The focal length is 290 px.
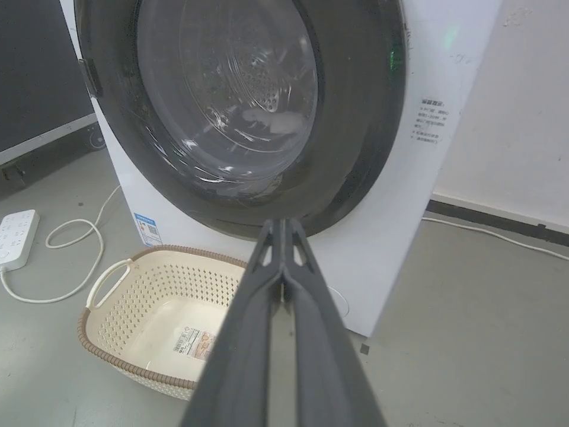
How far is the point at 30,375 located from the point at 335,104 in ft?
2.419

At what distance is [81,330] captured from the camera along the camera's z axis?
1.473 feet

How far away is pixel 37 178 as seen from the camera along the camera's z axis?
1096mm

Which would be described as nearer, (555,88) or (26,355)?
(26,355)

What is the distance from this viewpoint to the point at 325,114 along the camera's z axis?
0.329 m

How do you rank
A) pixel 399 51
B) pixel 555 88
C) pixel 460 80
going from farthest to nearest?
pixel 555 88 → pixel 460 80 → pixel 399 51

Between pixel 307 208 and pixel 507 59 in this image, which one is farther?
pixel 507 59

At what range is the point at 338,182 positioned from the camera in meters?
0.357

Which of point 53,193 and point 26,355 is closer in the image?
point 26,355

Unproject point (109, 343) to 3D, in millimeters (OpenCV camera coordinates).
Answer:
(-326, 243, 521)

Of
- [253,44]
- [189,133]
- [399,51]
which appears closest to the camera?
[399,51]

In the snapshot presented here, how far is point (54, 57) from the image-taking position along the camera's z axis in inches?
37.72

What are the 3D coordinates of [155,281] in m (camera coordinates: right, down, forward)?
(-0.285, 0.150, 0.626)

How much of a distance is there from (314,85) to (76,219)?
90.7 cm

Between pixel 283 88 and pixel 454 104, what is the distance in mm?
211

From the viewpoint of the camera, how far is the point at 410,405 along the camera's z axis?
20.86 inches

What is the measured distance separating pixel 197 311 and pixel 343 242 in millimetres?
384

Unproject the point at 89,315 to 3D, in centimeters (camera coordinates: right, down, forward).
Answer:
(-33.3, 17.4, 47.4)

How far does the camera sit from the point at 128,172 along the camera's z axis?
2.000ft

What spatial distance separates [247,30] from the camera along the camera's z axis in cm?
37.2

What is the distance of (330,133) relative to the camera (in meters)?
0.335

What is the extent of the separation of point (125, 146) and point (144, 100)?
96 millimetres

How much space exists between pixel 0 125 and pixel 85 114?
1.025ft
